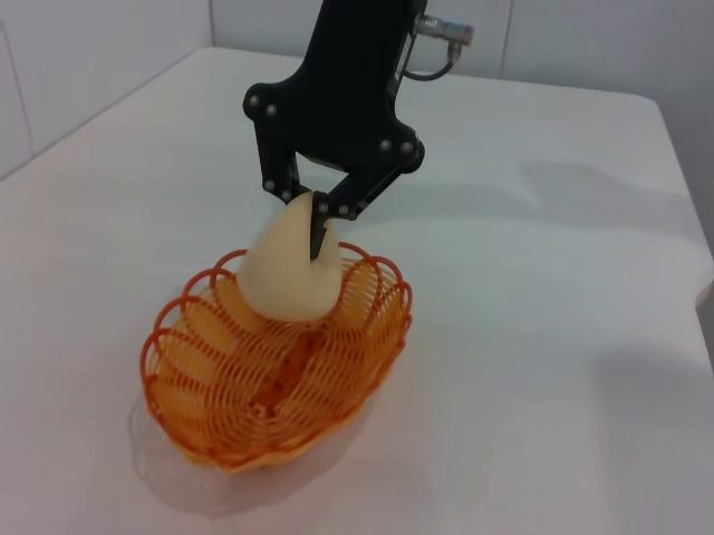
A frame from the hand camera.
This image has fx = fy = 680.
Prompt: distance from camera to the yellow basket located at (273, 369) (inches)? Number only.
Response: 14.6

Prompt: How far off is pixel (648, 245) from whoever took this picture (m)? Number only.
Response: 0.524

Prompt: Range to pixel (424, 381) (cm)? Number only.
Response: 38.8

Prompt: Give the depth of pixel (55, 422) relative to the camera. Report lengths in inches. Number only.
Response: 13.9

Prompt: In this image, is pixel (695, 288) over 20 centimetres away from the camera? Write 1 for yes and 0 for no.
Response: 1

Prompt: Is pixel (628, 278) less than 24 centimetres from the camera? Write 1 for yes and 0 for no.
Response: 0

